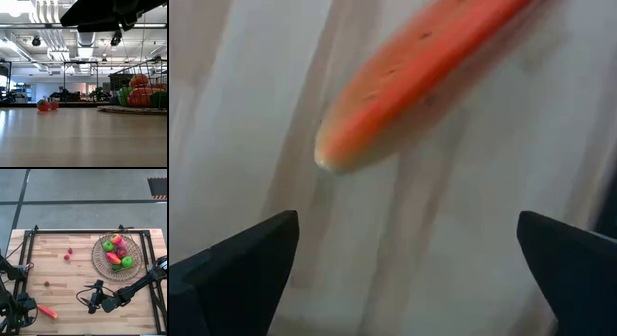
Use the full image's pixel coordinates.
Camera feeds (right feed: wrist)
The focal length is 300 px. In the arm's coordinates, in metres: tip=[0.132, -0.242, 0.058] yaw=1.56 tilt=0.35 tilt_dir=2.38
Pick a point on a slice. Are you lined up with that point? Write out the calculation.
Slice: pixel (418, 75)
Where the gripper would land: (375, 195)
Offset right in the image ~ 0.000 m
Offset up in the image ~ 0.051 m
Image right, in the arm's axes = (cos(yaw), sin(yaw)) = (cos(1.56), sin(1.56)) = (0.011, 1.000)
Image up, in the arm's axes = (-sin(yaw), cos(yaw)) = (-1.000, 0.011)
Move = offset right * image right + offset up * image up = 0.000 * (0.011, 1.000) + 0.051 * (-1.000, 0.011) = (-0.051, 0.001) m
Goal = tip + move = (0.132, -0.242) + (-0.051, 0.001) = (0.081, -0.241) m
Distance to move = sqrt((-0.051)**2 + 0.001**2) = 0.051 m
Lined up (within 0.02 m)? 0.051 >= 0.02, so no
